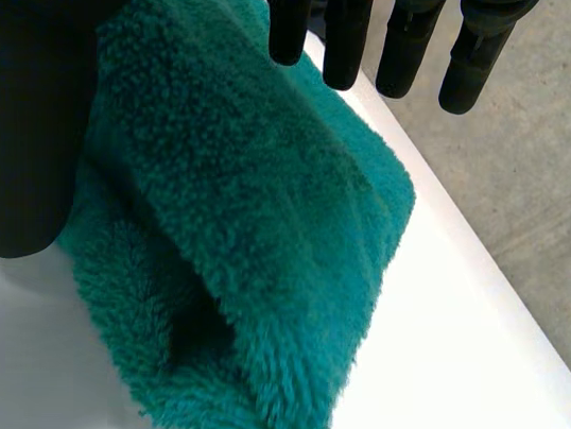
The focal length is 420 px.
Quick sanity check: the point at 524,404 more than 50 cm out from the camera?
no
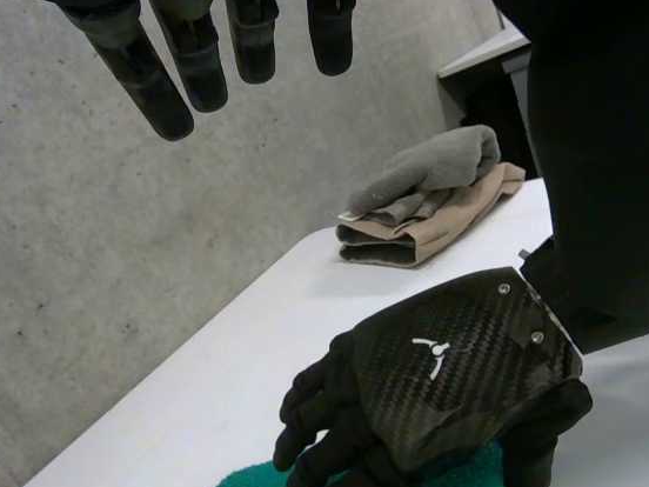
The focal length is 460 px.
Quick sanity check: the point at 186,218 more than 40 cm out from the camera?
yes
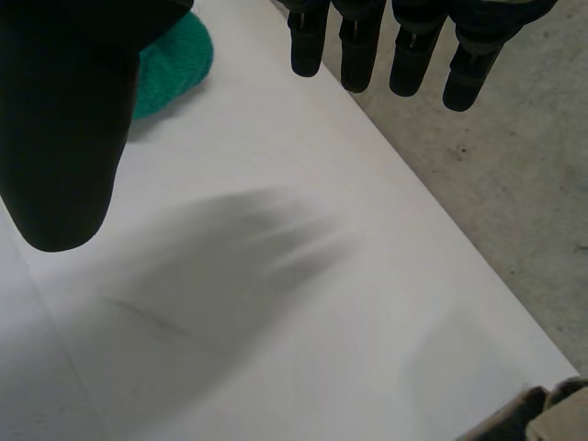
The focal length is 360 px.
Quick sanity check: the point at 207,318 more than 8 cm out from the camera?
yes
